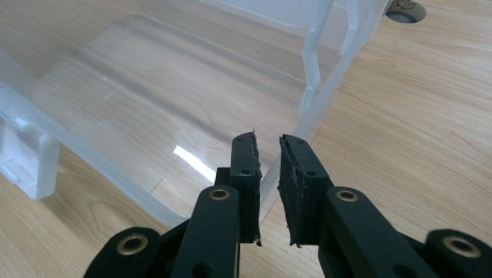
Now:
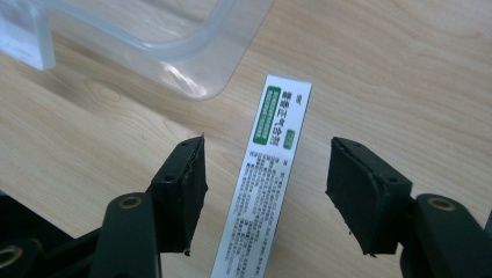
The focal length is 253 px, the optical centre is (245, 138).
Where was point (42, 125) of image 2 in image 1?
[16, 259]
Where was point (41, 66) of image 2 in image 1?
[34, 193]
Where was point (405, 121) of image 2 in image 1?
out of view
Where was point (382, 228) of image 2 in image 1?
on the gripper
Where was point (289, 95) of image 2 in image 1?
out of view
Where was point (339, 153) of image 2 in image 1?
on the gripper
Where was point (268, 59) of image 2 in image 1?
hidden
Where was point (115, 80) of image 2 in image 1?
[126, 205]
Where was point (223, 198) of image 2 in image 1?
out of view
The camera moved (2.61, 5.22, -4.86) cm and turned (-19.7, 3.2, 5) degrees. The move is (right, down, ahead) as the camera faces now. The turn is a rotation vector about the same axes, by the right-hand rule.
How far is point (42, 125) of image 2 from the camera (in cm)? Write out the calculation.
In image 1: (16, 259)
Lens distortion: small
Corrected for the turn = (16, 259) rotated by (19.7, -3.2, -5) degrees = (23, 186)
Parallax in y = 186 - 125 = 61 px
Pixels from centre = 186 - 138 = 48 px
Depth = (focal length * move down - pixels from centre * move ahead) / parallax = (253 * 5.22 - 48 * (-4.86)) / 61 = (1320.66 - (-233.28)) / 61 = 1553.94 / 61 = 25.5 cm
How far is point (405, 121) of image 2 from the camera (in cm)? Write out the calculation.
In image 1: out of view, so can't triangulate
Estimated depth ~ 23.5 cm
